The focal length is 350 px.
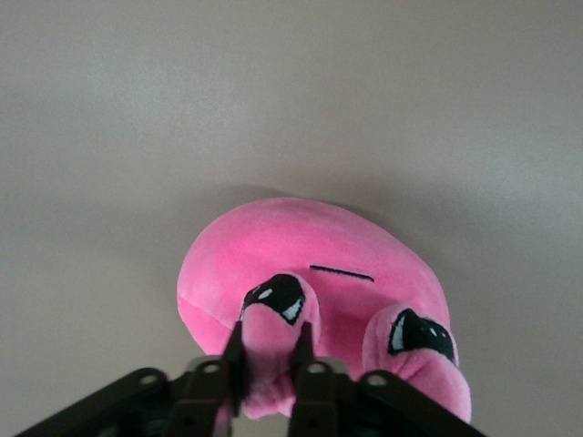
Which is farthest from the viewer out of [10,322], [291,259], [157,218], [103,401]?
[10,322]

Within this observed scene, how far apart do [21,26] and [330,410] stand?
0.349m

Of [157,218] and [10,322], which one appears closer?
[157,218]

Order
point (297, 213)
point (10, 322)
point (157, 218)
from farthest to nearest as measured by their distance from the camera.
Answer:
point (10, 322) → point (157, 218) → point (297, 213)

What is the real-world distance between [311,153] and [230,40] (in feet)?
0.355

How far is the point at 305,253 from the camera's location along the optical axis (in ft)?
0.672

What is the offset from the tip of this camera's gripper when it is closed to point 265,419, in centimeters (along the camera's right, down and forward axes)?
(-1.8, 13.2, 18.2)

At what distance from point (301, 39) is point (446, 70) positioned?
0.387ft

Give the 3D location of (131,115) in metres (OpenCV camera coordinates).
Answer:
(-0.133, -0.088, 0.286)

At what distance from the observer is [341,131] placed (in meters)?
0.289

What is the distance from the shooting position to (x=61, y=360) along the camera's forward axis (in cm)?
33.4

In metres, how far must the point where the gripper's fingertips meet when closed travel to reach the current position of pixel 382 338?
0.052

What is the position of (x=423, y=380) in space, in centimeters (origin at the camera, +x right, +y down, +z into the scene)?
(5.4, 6.6, 14.6)

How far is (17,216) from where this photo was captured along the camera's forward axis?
0.999 ft

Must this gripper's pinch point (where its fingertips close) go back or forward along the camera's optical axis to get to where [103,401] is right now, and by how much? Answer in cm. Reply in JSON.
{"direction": "back", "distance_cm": 6.3}

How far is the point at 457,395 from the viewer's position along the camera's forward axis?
5.64 inches

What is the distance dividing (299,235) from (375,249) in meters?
0.046

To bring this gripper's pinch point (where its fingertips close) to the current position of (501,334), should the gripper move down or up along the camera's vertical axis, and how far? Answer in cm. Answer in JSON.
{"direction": "down", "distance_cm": 4.3}

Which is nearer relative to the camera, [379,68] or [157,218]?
[379,68]

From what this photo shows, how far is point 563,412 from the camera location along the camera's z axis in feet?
1.131

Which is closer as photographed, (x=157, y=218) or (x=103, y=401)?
(x=103, y=401)

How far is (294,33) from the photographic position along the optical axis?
0.896 feet

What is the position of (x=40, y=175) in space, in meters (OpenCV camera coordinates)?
(-0.215, -0.040, 0.297)

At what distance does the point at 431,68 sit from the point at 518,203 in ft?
0.450

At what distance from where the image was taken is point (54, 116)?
28.7cm

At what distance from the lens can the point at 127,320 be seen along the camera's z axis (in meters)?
0.325

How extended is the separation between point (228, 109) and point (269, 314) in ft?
0.632
